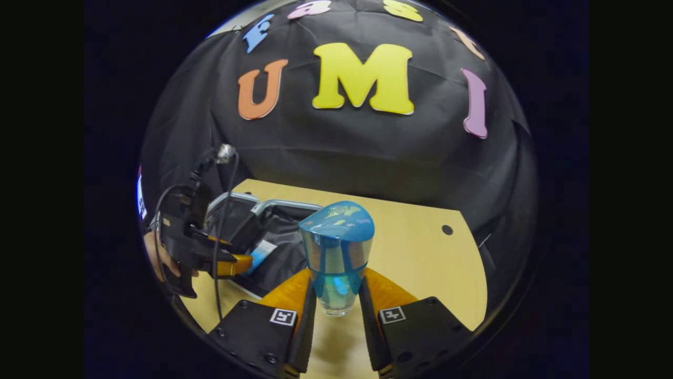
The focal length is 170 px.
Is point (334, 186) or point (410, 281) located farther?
point (334, 186)

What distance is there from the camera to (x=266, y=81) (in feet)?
1.815

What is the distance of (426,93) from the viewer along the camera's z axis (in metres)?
0.407

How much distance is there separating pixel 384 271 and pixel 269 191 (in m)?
0.613

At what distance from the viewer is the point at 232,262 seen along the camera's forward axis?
218 millimetres

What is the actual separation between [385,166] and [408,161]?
0.300 ft

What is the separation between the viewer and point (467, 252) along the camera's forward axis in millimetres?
384

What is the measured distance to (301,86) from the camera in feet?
1.765

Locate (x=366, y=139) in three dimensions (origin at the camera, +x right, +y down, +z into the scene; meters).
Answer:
(0.101, -0.222, 0.569)

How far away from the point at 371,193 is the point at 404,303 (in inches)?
24.55

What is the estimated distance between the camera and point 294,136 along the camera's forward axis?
66.0 cm

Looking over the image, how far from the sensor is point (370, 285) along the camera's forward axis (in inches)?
4.22

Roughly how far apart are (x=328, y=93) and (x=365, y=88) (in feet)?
0.471

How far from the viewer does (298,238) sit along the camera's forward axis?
17.66 inches

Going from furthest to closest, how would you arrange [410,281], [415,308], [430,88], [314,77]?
[314,77] > [430,88] > [410,281] > [415,308]

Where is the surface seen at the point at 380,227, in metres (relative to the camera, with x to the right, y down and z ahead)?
(0.140, 0.129, 0.521)

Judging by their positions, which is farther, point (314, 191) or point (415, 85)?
point (314, 191)
